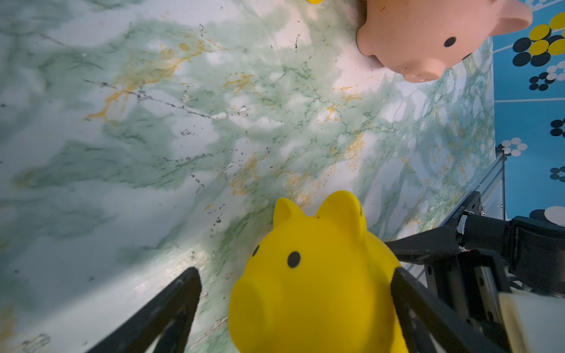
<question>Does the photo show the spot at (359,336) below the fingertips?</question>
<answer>yes</answer>
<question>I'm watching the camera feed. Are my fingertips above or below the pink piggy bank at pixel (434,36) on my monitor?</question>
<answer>below</answer>
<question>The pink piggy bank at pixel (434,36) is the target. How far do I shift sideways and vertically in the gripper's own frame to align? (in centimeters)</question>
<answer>right by 11.0 cm; up by 10.3 cm</answer>
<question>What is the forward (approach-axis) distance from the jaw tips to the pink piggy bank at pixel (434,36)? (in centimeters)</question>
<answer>11.6 cm</answer>
